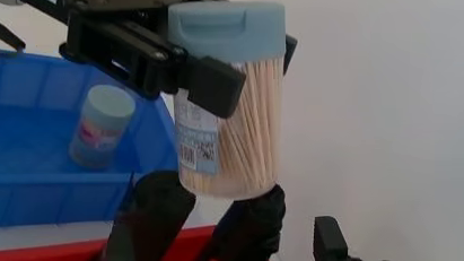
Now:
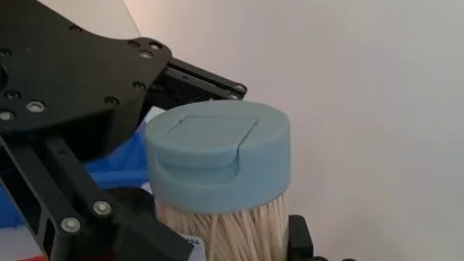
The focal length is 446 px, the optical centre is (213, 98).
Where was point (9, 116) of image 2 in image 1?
moved
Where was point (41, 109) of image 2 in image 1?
moved
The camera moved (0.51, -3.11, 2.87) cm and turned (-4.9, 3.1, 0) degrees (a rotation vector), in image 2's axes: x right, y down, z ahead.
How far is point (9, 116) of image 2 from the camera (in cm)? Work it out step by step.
Match in image 1: it moved, so can't triangulate
Estimated depth ≈ 13.4 cm
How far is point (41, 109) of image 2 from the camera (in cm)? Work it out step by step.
Match in image 1: it moved, so can't triangulate
Estimated depth ≈ 13.9 cm
